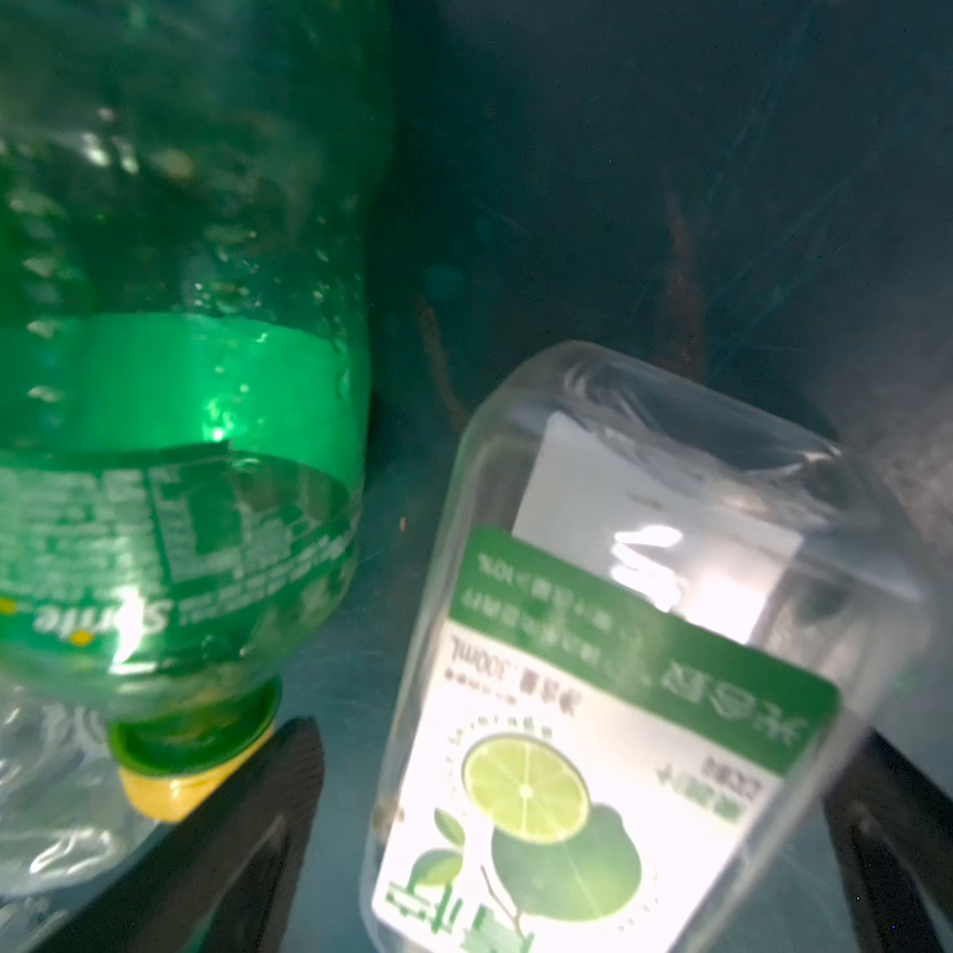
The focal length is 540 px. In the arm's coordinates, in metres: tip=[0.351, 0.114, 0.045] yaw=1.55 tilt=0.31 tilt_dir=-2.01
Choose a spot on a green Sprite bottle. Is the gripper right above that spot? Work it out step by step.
Green Sprite bottle: at (133, 414)
Going straight down, the gripper lands at: (545, 745)
Error right in the picture ≈ -0.047 m
Error up in the picture ≈ 0.059 m
Picture right, in the arm's axes = (cos(yaw), sin(yaw)) = (cos(1.55), sin(1.55)) = (0.021, 1.000)
Picture up, in the arm's axes = (-sin(yaw), cos(yaw)) = (-1.000, 0.021)
Move = error right · picture right + error up · picture up = -0.047 · (0.021, 1.000) + 0.059 · (-1.000, 0.021) = (-0.060, -0.046) m
Target = tip + move = (0.351, 0.114) + (-0.060, -0.046) = (0.291, 0.068) m
Distance to move = √((-0.060)² + (-0.046)²) = 0.076 m
Lined up (within 0.02 m)? 0.076 ≥ 0.02, so no
